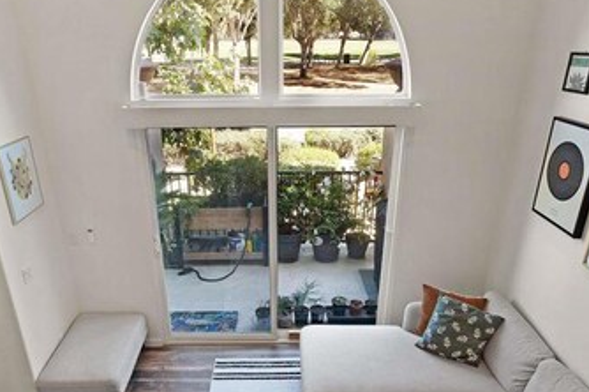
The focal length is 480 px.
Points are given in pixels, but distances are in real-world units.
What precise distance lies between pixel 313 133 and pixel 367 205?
0.79 m

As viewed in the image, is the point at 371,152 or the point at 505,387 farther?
the point at 371,152

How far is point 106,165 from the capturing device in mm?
3594

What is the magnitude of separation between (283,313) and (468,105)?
7.50 ft

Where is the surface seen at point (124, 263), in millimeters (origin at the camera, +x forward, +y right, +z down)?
(3883, -1421, 575)

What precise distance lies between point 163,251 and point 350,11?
235 cm

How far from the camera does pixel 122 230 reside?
3.79m

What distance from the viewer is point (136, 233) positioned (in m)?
3.81

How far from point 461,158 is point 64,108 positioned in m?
2.94

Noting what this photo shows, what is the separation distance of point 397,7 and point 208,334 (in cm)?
300

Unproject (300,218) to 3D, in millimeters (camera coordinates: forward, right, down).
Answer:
(3989, 42, 198)

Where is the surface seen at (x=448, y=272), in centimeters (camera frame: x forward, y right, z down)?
(404, 129, 66)

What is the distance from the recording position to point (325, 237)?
13.5 feet

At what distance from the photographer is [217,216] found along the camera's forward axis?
3952mm

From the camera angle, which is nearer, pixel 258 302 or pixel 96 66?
pixel 96 66

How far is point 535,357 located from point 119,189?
123 inches

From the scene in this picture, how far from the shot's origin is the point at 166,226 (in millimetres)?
3950

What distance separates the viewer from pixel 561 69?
10.3 feet

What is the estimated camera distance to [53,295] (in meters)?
3.51

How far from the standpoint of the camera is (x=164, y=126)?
3497mm
